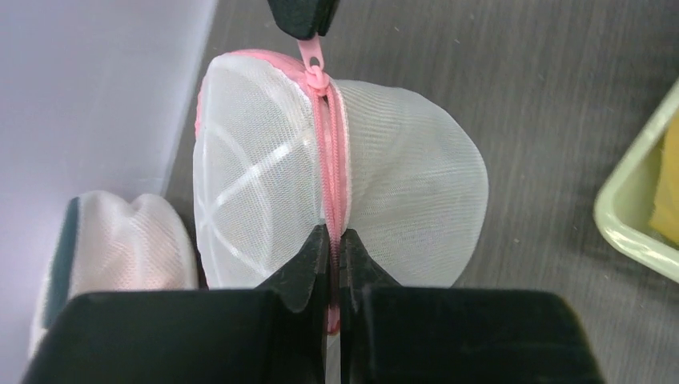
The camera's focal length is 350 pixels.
Does the TCP fall short of the yellow cloth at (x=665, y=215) after 1 centimeter along its heading?
[1] Yes [2] No
1
How far do I need to slide sideways to line up with the yellow cloth?
[1] right 17.3 centimeters [2] left 17.3 centimeters
1
